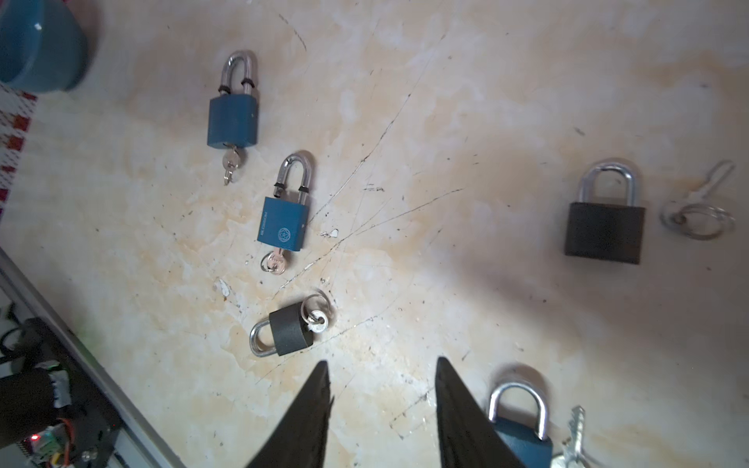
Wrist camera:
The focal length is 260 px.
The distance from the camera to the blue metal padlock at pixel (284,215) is 20 centimeters.
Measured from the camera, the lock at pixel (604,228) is 14 centimeters away.
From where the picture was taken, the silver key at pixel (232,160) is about 23 centimeters away.
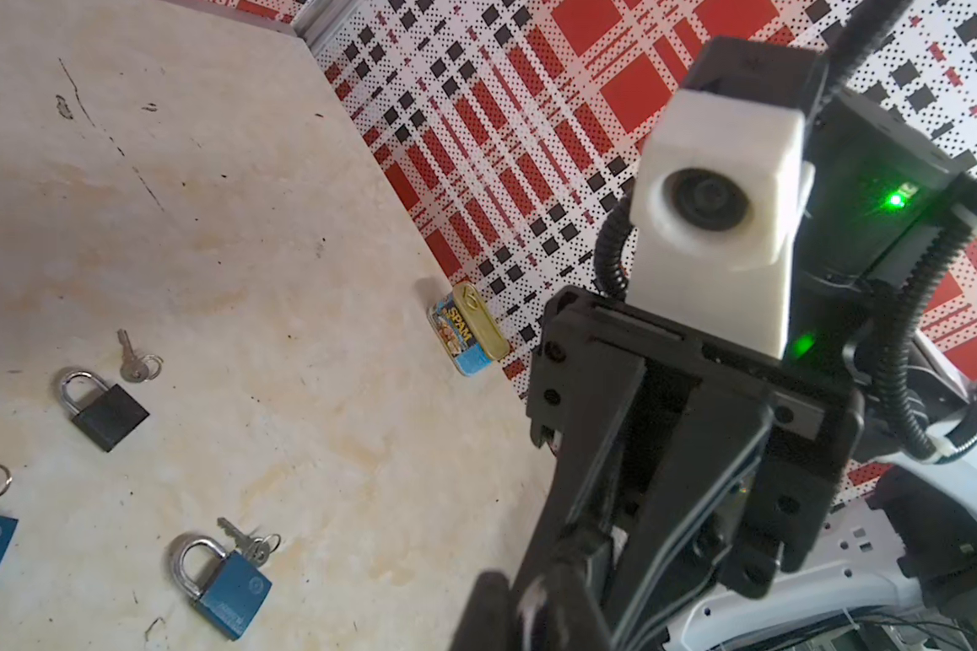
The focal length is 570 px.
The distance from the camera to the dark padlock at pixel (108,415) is 36 centimeters.
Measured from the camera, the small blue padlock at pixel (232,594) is 36 centimeters away.
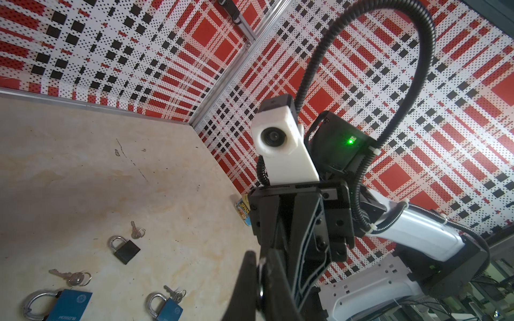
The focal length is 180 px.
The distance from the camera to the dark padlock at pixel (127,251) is 34 centimeters.
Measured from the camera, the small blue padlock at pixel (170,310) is 32 centimeters away.
